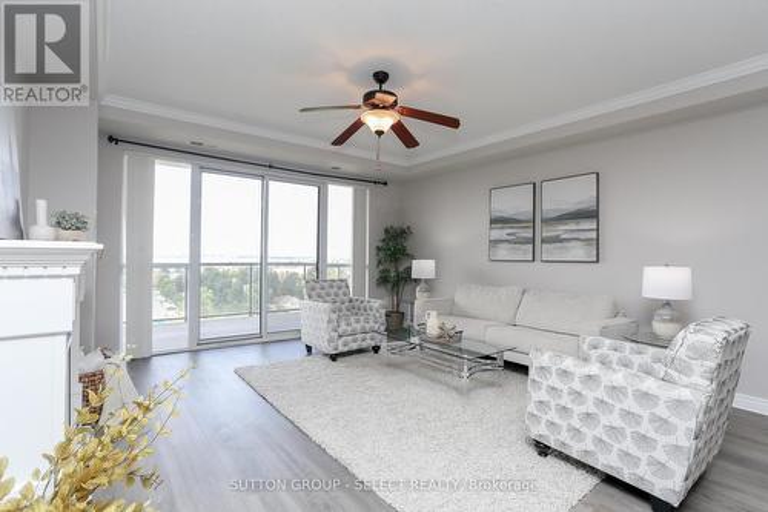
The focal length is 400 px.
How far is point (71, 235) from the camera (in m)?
2.318
